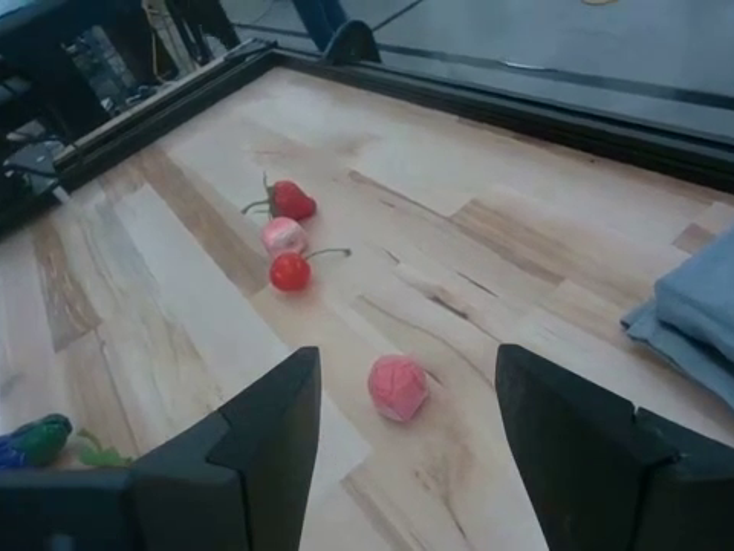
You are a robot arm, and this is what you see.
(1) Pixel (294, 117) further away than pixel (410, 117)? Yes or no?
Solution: Yes.
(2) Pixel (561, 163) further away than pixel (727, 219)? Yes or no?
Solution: Yes.
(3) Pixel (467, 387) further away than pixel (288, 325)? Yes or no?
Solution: No.
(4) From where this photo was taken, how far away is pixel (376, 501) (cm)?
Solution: 20.8 centimeters.
